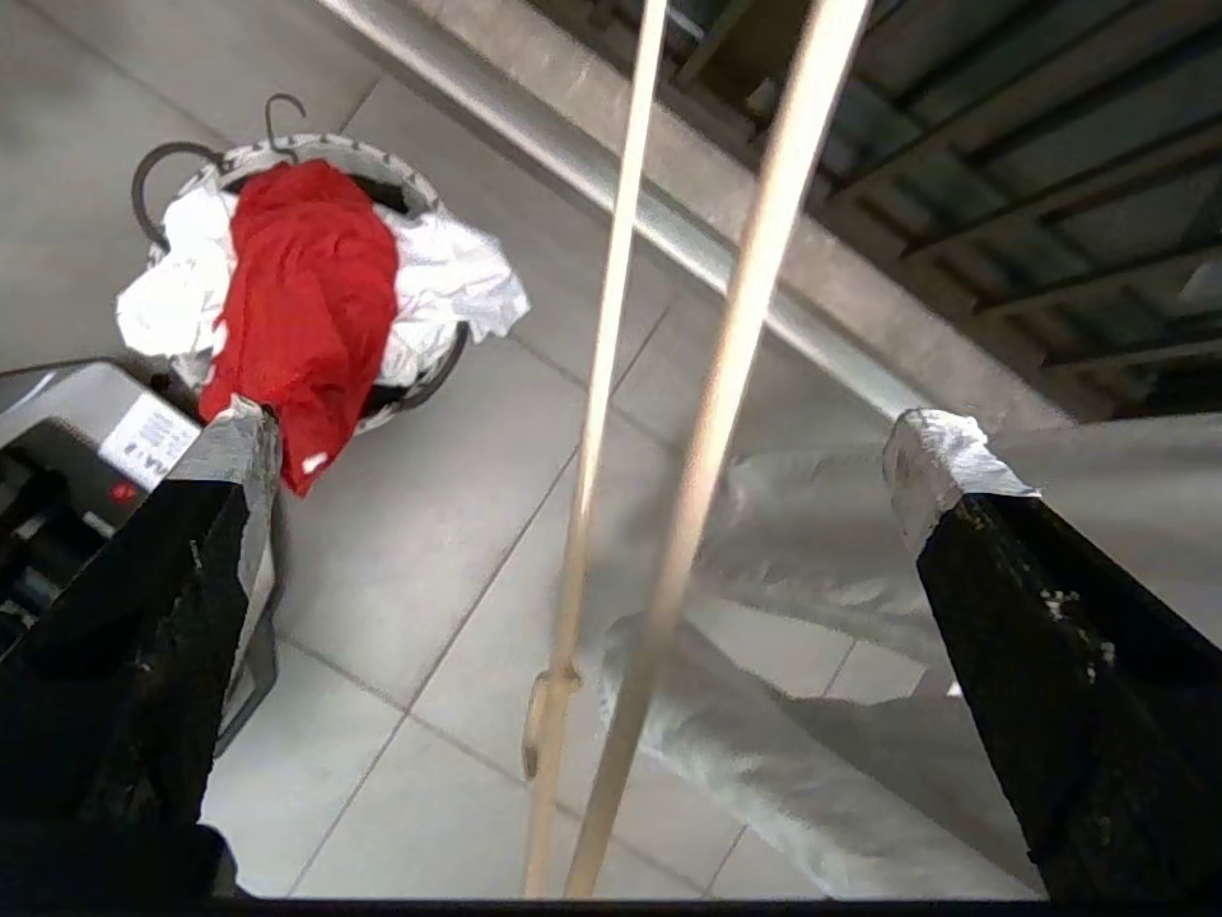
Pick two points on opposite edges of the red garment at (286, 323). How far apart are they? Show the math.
Physical size ≈ 19.7 cm
Edge pixels: (223, 312), (386, 341)
Size in the image = √((386 − 223)² + (341 − 312)²) = 166 px
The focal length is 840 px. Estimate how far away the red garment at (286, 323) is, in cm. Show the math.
Depth = focal length × physical size / size in the image = 840 × 19.7 / 166 = 99.7 cm
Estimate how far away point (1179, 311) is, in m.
1.02
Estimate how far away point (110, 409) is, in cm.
109.4
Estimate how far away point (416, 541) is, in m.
1.40
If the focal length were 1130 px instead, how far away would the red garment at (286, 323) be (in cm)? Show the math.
Depth = focal length × physical size / size in the image = 1130 × 19.7 / 166 = 134.1 cm
